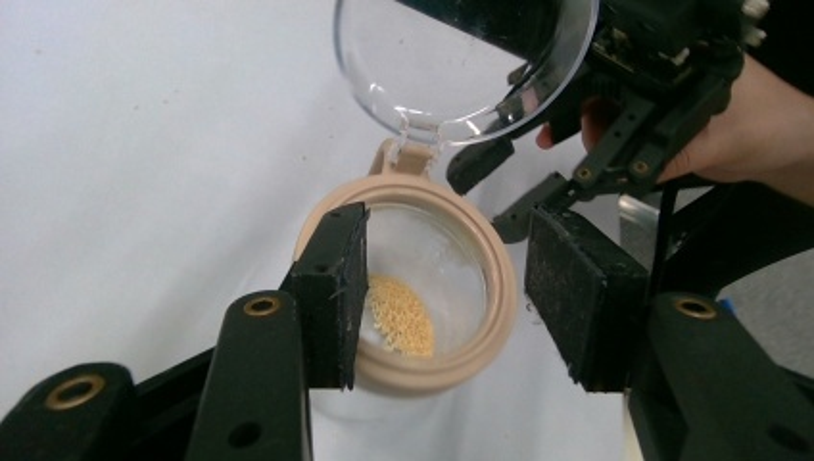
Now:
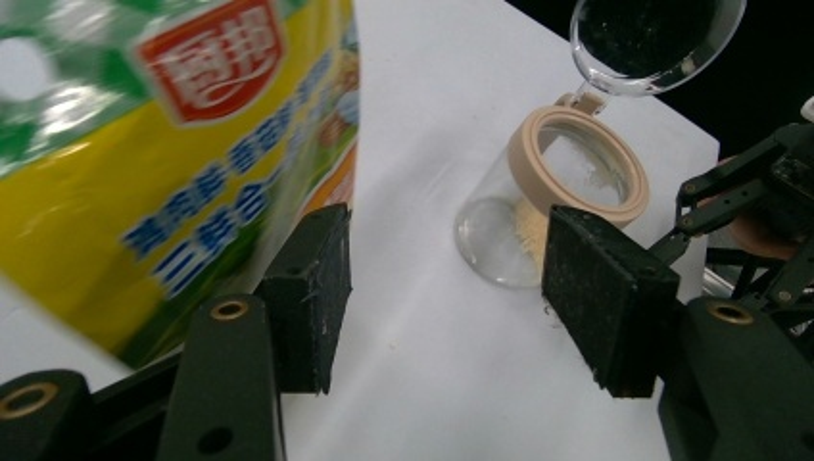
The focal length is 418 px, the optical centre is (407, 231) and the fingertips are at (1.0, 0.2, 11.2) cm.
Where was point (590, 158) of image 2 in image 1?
[438, 230]
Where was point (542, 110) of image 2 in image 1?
[348, 188]
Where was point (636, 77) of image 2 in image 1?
[464, 115]
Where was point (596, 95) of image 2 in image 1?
[416, 148]
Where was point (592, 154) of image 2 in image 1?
[436, 227]
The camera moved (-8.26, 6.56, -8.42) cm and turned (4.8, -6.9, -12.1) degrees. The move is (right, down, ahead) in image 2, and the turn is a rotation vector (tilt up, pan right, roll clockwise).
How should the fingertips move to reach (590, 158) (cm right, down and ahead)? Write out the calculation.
In image 1: (438, 230)
Lens distortion: small
Corrected for the turn = (438, 230) rotated by (-4.8, 6.9, 12.1) degrees = (485, 277)
Parallax in y = 277 - 158 = 119 px
Pixels from centre = 277 - 231 = 46 px
Depth = (focal length * move down - pixels from centre * move ahead) / parallax = (418 * 6.56 - 46 * (-8.42)) / 119 = (2742.08 - (-387.32)) / 119 = 3129.4 / 119 = 26.3 cm
Right of the camera = (x - centre x) * depth / focal length = (590 - 407) * 26.3 / 418 = 11.5 cm
Down from the camera = (y - centre y) * depth / focal length = (158 - 231) * 26.3 / 418 = -4.6 cm
Offset = (right, down, depth) - fingertips = (11.5, -4.6, 26.3) - (1.0, 0.2, 11.2) = (10.5, -4.8, 15.1) cm
Between the fingers? no
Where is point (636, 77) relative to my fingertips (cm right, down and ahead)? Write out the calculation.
In image 1: (464, 115)
Lens distortion: small
Corrected for the turn = (464, 115) rotated by (-4.8, 6.9, 12.1) degrees = (534, 169)
Parallax in x = 534 - 636 = -102 px
Pixels from centre = 534 - 407 = 127 px
Depth = (focal length * move right - pixels from centre * move ahead) / parallax = (418 * (-8.26) - 127 * (-8.42)) / (-102) = (-3452.68 - (-1069.34)) / (-102) = -2383.34 / (-102) = 23.4 cm
Right of the camera = (x - centre x) * depth / focal length = (636 - 407) * 23.4 / 418 = 12.8 cm
Down from the camera = (y - centre y) * depth / focal length = (77 - 231) * 23.4 / 418 = -8.6 cm
Offset = (right, down, depth) - fingertips = (12.8, -8.6, 23.4) - (1.0, 0.2, 11.2) = (11.8, -8.8, 12.2) cm
Between the fingers? no
